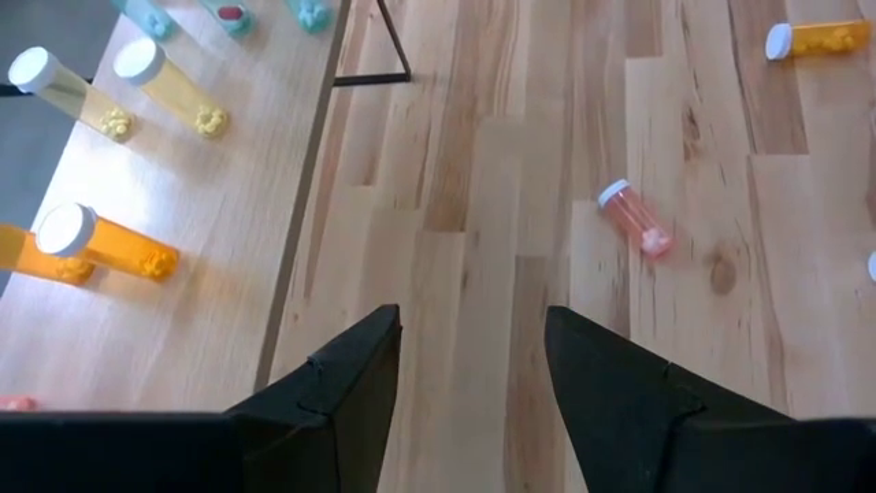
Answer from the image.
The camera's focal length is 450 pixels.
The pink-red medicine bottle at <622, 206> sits 283 mm from the gripper's fingertips.
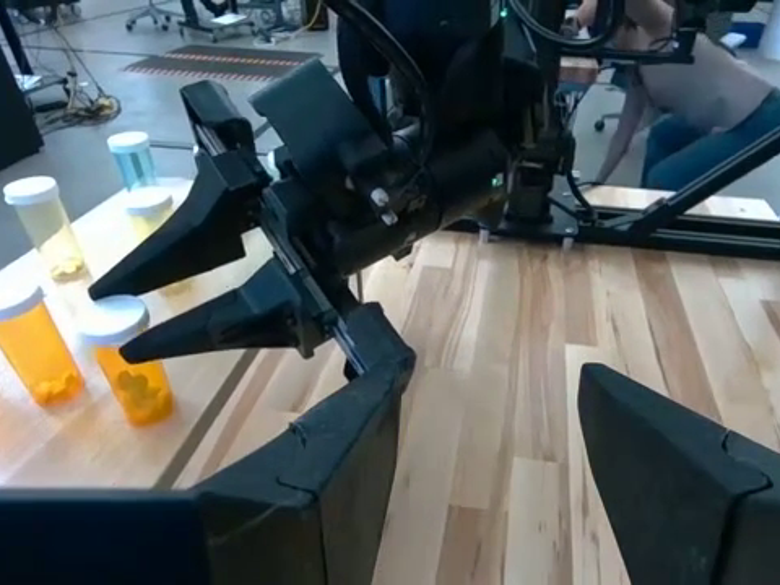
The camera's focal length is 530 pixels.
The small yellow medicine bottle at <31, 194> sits 335 mm from the gripper's fingertips.
